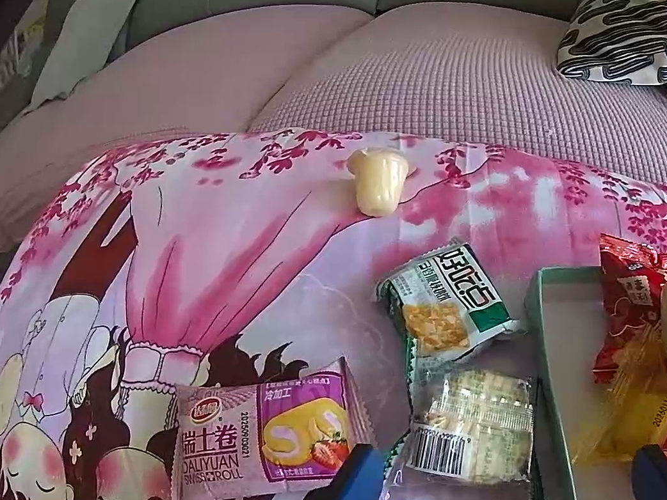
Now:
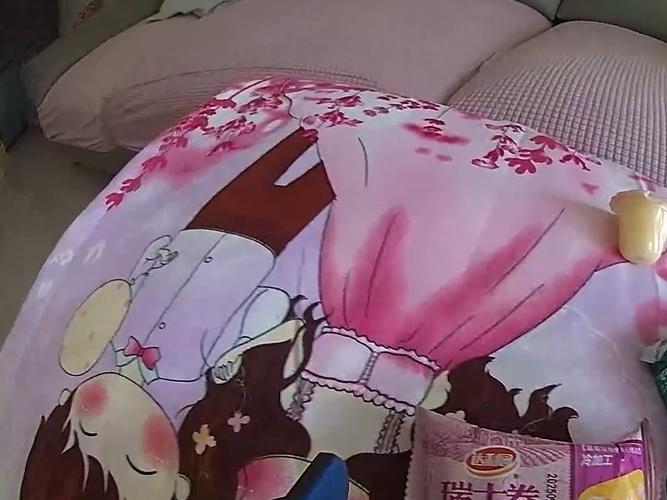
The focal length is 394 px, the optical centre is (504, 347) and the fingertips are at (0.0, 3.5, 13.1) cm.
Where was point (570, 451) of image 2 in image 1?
[256, 390]
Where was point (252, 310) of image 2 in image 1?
[89, 347]
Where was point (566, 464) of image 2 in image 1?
[253, 402]
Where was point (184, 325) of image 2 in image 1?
[53, 372]
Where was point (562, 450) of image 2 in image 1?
[251, 391]
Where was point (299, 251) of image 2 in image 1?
[113, 293]
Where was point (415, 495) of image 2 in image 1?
[174, 451]
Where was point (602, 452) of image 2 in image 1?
[282, 386]
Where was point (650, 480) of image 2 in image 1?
[355, 408]
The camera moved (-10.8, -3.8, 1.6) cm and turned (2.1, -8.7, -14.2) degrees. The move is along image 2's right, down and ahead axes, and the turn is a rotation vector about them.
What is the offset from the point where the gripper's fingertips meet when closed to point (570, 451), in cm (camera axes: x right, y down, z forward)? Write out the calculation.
Same point in image 1: (256, 390)
Lens distortion: too large to triangulate
Estimated depth ~ 13.9 cm
Right of the camera = (x - centre x) * depth / focal length = (570 - 504) * 13.9 / 394 = 2.3 cm
Down from the camera = (y - centre y) * depth / focal length = (451 - 347) * 13.9 / 394 = 3.7 cm
From the fingertips = (right, down, depth) - fingertips = (2.3, 3.7, 13.9) - (0.0, 3.5, 13.1) = (2.3, 0.2, 0.8) cm
Would closing now pinch that exact spot? maybe
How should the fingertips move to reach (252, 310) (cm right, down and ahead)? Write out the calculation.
Same point in image 1: (89, 347)
Lens distortion: too large to triangulate
Estimated depth ~ 16.4 cm
Right of the camera ~ -12.4 cm
Down from the camera ~ -1.8 cm
From the fingertips = (right, down, depth) - fingertips = (-12.4, -1.8, 16.4) - (0.0, 3.5, 13.1) = (-12.4, -5.3, 3.3) cm
Would closing now pinch that exact spot? no
